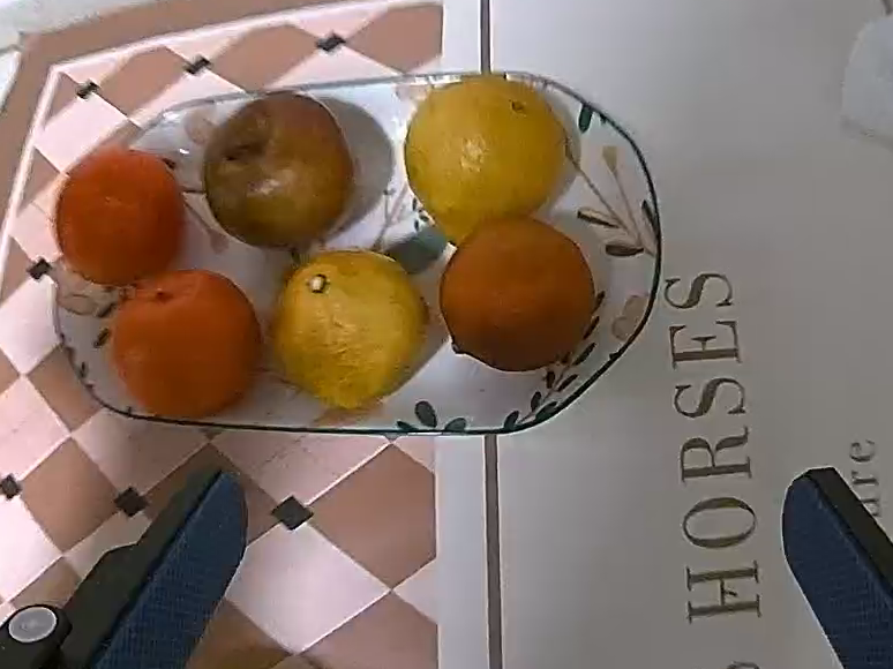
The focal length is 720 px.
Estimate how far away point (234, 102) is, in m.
0.325
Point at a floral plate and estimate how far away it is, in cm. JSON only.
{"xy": [603, 204], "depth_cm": 29.4}
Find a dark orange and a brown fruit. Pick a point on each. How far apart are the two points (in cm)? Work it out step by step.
Dark orange: at (122, 204), depth ≈ 27.2 cm
Brown fruit: at (519, 282), depth ≈ 23.8 cm
Offset across the image ≈ 17.3 cm
Depth offset = 27.2 - 23.8 = 3.4 cm
Straight-line distance = √(offset across the image² + depth offset²) = √(17.3² + 3.4²) = 17.6 cm
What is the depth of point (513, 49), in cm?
34.8
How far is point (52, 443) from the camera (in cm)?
29.4
